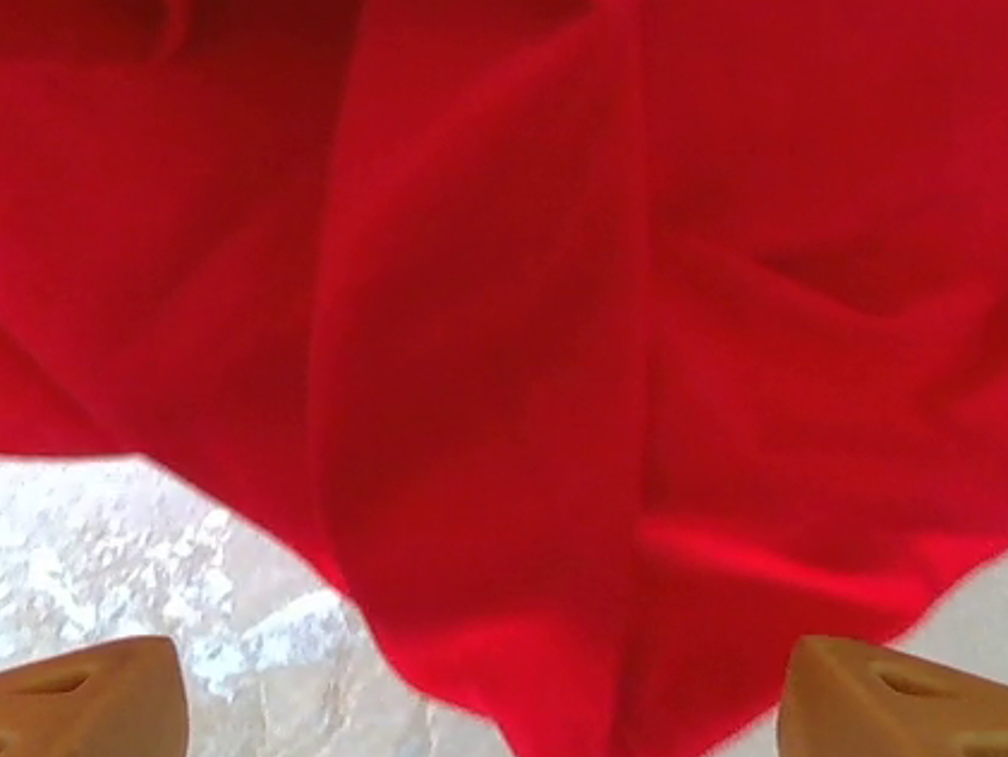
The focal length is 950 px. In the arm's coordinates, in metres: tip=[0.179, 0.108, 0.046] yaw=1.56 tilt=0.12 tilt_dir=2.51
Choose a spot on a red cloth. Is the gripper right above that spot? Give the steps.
Red cloth: at (875, 154)
Where the gripper would land: (468, 498)
Offset right in the picture ≈ 0.048 m
Offset up in the picture ≈ 0.046 m
Picture right, in the arm's axes = (cos(yaw), sin(yaw)) = (cos(1.56), sin(1.56)) = (0.011, 1.000)
Picture up, in the arm's axes = (-sin(yaw), cos(yaw)) = (-1.000, 0.011)
Move = offset right × picture right + offset up × picture up = 0.048 × (0.011, 1.000) + 0.046 × (-1.000, 0.011) = (-0.045, 0.049) m
Goal = tip + move = (0.179, 0.108) + (-0.045, 0.049) = (0.134, 0.157) m
Distance to move = √((-0.045)² + 0.049²) = 0.067 m
Lined up (within 0.02 m)? 0.067 ≥ 0.02, so no
